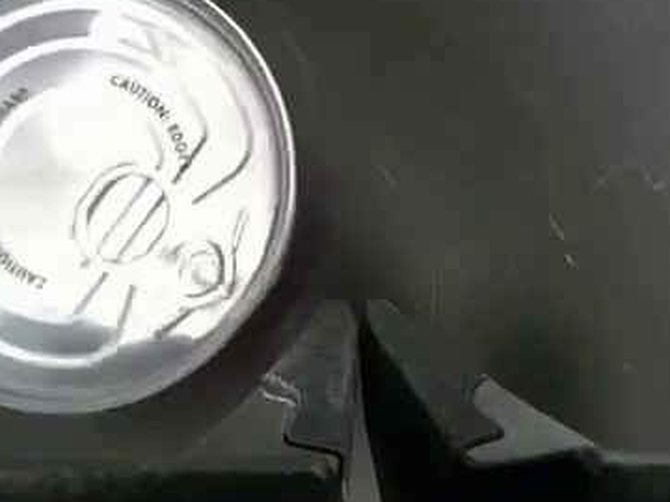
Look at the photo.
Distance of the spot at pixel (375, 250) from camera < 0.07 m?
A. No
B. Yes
A
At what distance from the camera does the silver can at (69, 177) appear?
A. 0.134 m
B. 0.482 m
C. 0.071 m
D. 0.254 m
A
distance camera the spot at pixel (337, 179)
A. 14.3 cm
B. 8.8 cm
A
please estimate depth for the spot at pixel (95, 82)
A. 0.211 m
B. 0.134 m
B
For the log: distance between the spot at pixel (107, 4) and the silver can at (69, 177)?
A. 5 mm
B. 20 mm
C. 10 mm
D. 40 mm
D
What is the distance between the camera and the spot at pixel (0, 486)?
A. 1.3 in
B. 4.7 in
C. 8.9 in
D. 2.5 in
A
